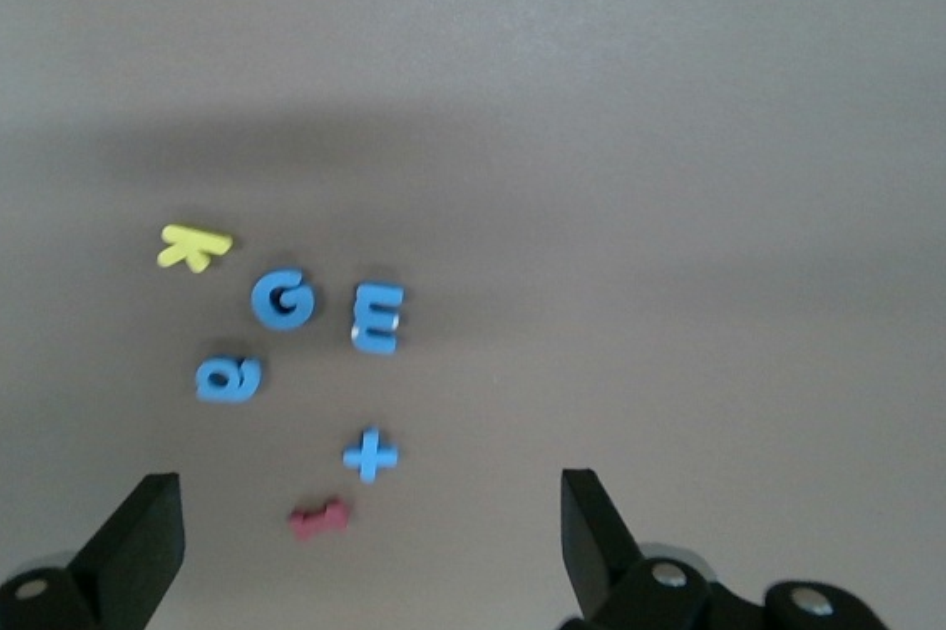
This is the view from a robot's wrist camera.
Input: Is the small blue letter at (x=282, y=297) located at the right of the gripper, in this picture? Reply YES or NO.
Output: NO
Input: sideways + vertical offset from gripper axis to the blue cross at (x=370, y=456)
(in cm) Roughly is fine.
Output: 1 cm to the left; 8 cm down
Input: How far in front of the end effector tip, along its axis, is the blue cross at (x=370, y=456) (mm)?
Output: 188 mm
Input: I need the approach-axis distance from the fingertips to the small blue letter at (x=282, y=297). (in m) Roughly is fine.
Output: 0.17 m
